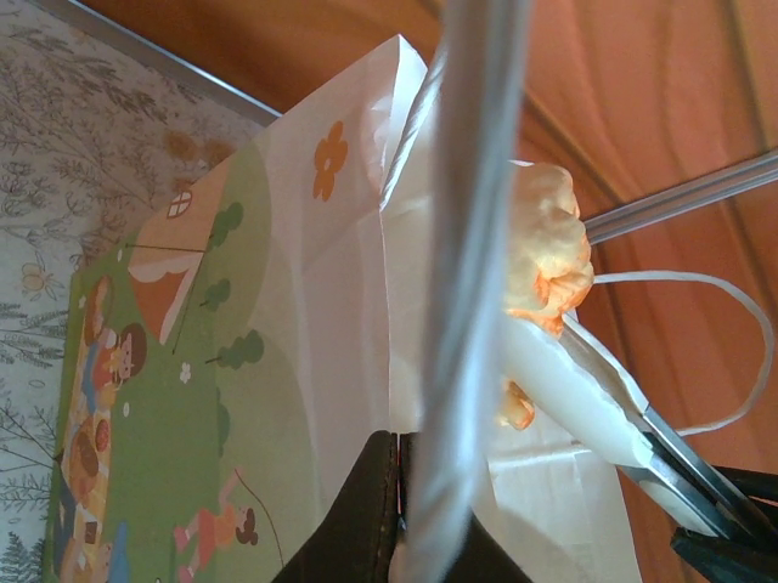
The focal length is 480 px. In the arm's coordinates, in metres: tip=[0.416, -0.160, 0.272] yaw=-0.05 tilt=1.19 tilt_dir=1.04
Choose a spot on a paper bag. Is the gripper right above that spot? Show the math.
Paper bag: at (292, 304)
Spot straight below the gripper: (20, 513)
Error right in the picture ≈ 0.008 m
Error up in the picture ≈ 0.056 m
Picture right, in the arm's axes = (cos(yaw), sin(yaw)) = (cos(-0.05), sin(-0.05)) = (0.999, -0.050)
Picture up, in the arm's axes = (-sin(yaw), cos(yaw)) = (0.050, 0.999)
Move = error right * picture right + error up * picture up = 0.008 * (0.999, -0.050) + 0.056 * (0.050, 0.999) = (0.011, 0.056) m
Goal = tip + move = (0.416, -0.160) + (0.011, 0.056) = (0.427, -0.104) m
Distance to move = sqrt(0.011^2 + 0.056^2) = 0.057 m
Lined up (within 0.02 m)? 0.057 >= 0.02, so no
